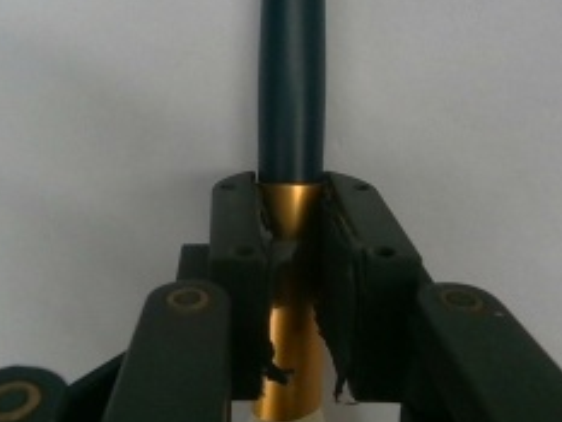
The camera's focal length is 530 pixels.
| real distance the spot at pixel 254,201 to the spot at pixel 90,268 | 5 centimetres |
| shallower of the spot at pixel 254,201 and the spot at pixel 90,268 | the spot at pixel 254,201 |
| range to the spot at pixel 408,292 | 7 centimetres |
| closer to camera (the spot at pixel 387,288 vs the spot at pixel 198,203) | the spot at pixel 387,288 |
| distance camera to the spot at pixel 391,377 | 8 centimetres |
| the spot at pixel 155,92 depth (from camera) | 11 centimetres |
